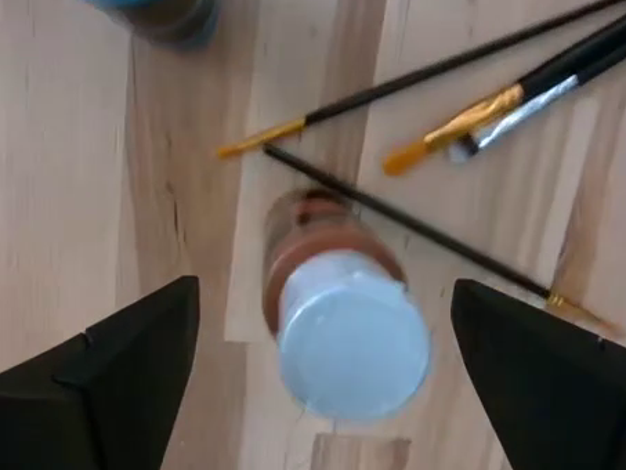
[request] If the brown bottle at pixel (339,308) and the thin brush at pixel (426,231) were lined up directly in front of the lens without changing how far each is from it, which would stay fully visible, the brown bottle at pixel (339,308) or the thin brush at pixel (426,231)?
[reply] the brown bottle
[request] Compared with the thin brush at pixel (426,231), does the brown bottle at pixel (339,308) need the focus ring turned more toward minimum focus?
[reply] yes
